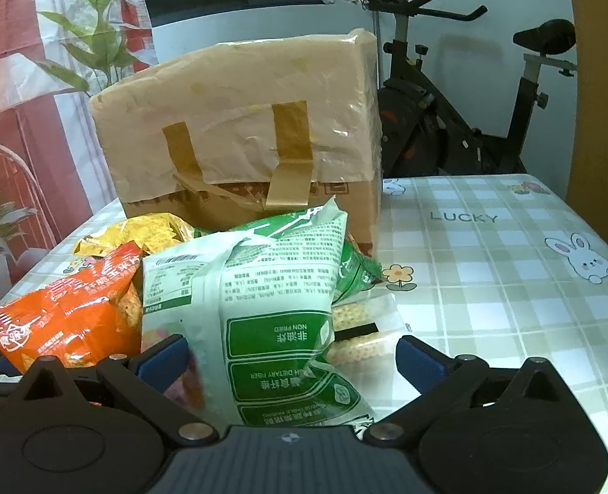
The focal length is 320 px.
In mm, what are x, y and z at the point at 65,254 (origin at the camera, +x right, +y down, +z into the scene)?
(-425, 9, 467)

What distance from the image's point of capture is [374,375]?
0.21 m

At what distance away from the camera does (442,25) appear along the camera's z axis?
3.598ft

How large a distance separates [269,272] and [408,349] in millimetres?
74

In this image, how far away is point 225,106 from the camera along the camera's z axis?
0.24 metres

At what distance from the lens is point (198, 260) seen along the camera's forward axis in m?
0.17

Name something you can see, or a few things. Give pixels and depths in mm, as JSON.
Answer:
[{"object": "pale green snack bag", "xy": [267, 313], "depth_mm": 142}, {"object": "exercise bike", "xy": [446, 113], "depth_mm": 1075}, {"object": "checked tablecloth", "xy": [511, 275], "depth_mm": 265}]

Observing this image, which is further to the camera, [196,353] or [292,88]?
[292,88]

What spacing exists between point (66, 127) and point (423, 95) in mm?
1181

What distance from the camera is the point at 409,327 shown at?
0.24 meters

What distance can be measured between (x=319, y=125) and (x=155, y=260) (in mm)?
154

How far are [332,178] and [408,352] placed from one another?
17.6 centimetres

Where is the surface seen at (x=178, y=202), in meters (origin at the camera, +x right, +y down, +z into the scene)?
(-0.127, -0.046, 0.312)

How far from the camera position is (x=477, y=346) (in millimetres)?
210

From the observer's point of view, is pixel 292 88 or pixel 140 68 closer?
pixel 292 88

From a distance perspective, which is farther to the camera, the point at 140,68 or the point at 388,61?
the point at 388,61

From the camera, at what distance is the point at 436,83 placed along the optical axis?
4.261ft

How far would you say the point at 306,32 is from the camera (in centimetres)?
124.4
